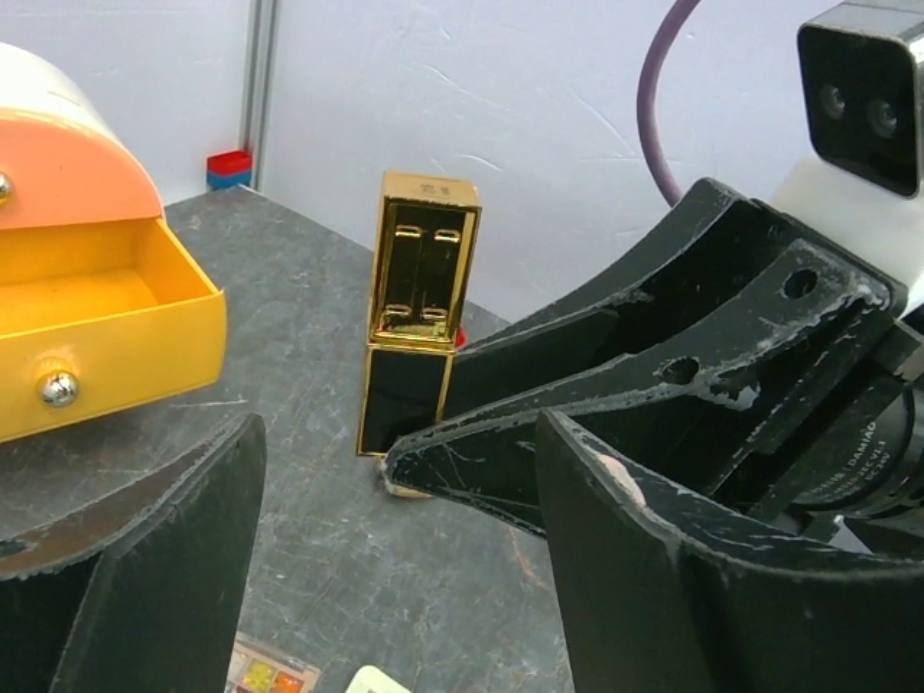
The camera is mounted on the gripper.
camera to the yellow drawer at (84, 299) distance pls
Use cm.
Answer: 49.9
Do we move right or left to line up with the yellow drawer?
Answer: left
